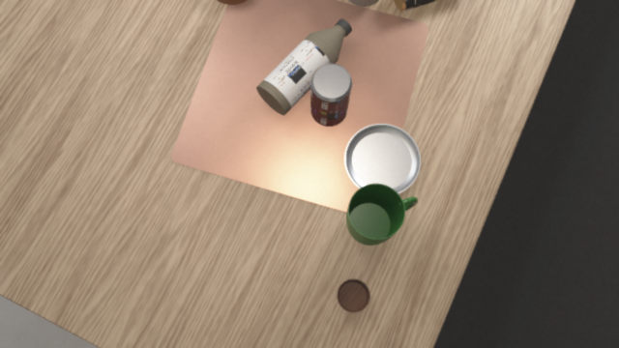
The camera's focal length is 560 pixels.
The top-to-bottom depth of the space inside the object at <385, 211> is 10.6 centimetres.
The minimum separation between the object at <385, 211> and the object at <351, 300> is 5.7 centimetres.
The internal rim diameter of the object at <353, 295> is 5.0 centimetres.
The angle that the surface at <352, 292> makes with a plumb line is 90°.
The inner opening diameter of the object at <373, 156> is 12.8 centimetres.
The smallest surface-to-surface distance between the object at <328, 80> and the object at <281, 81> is 1.0 centimetres.
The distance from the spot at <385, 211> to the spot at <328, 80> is 24.0 centimetres.
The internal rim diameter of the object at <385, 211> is 8.3 centimetres.
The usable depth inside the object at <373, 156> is 0.9 centimetres.
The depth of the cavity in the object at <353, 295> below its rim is 1.8 centimetres.
